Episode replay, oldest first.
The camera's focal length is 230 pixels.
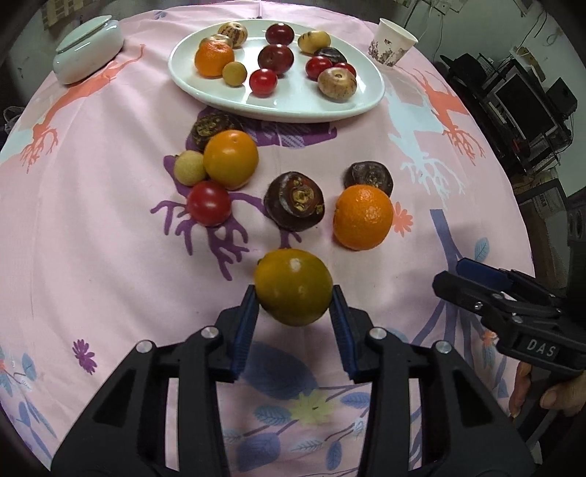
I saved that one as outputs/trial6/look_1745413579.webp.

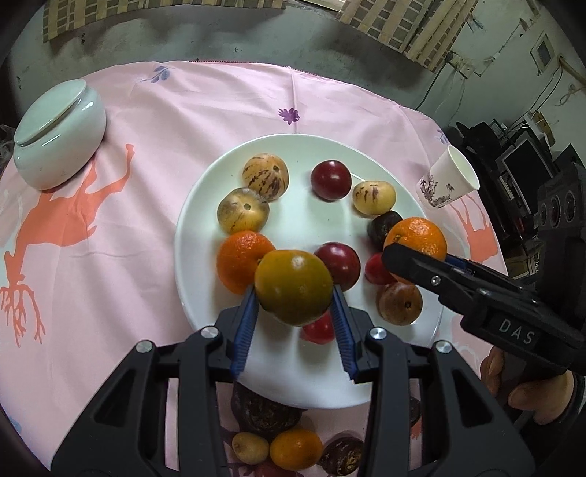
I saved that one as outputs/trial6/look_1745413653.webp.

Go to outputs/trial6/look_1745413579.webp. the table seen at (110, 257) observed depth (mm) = 128
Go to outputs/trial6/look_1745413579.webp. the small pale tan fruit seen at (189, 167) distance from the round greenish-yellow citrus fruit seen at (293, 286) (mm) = 109
